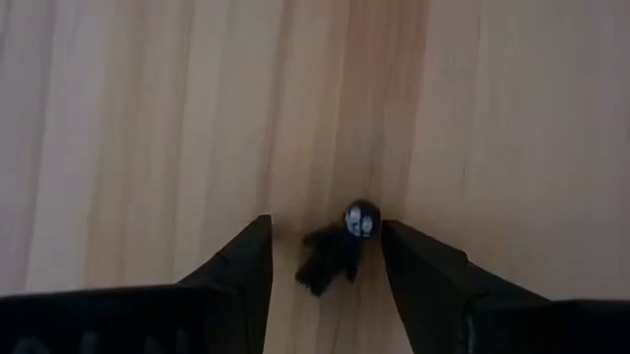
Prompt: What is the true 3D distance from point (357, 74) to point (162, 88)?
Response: About 7.4 cm

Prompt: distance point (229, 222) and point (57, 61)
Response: About 9.6 cm

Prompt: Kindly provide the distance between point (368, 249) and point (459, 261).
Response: About 4.2 cm

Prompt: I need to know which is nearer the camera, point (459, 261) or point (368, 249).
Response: Point (459, 261)

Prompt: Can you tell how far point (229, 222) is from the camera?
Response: About 11.7 cm

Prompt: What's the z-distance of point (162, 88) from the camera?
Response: About 12.1 cm

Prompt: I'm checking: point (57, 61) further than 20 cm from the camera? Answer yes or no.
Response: No

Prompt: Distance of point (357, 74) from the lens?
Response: About 11.5 cm

